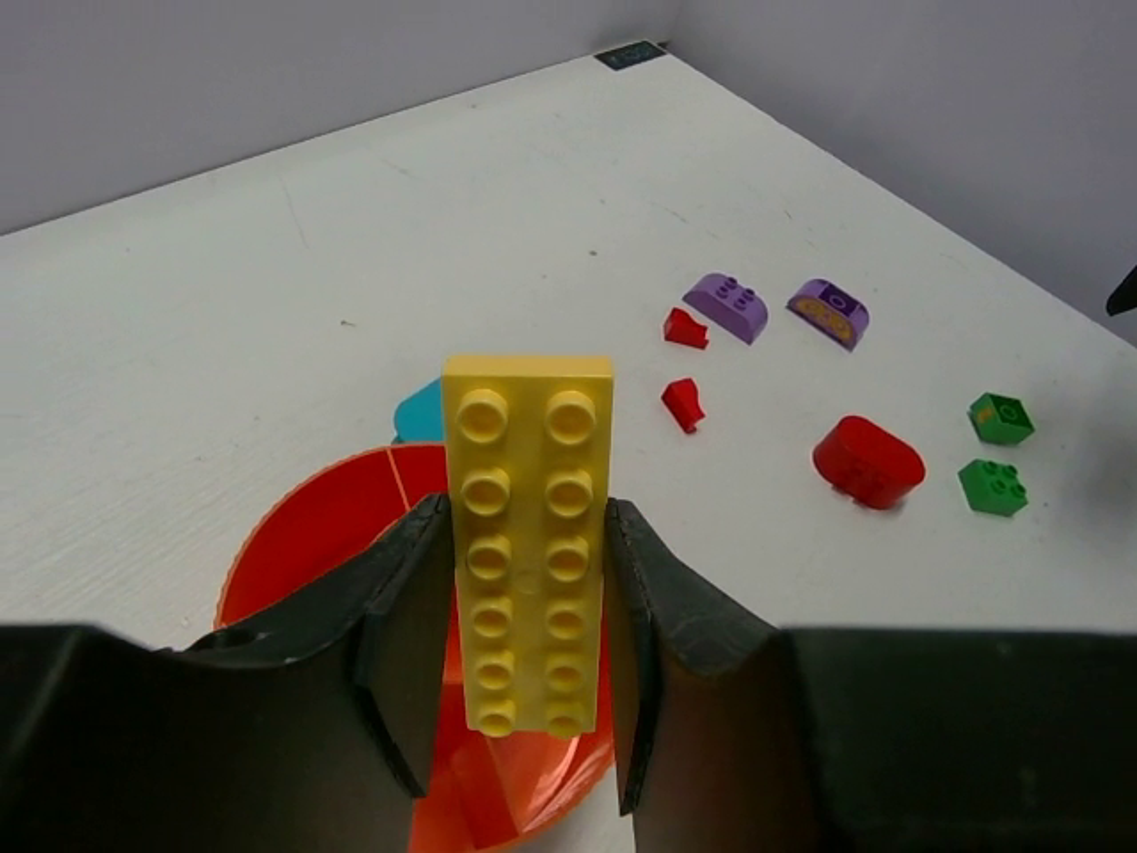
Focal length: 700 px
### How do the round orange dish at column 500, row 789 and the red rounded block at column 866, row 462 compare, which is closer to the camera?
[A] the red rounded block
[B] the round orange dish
B

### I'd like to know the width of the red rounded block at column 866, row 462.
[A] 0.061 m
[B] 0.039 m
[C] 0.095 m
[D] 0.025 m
A

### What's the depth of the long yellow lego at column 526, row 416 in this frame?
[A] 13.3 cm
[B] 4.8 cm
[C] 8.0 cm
A

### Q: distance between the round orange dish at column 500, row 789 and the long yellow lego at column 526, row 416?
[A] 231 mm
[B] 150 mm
B

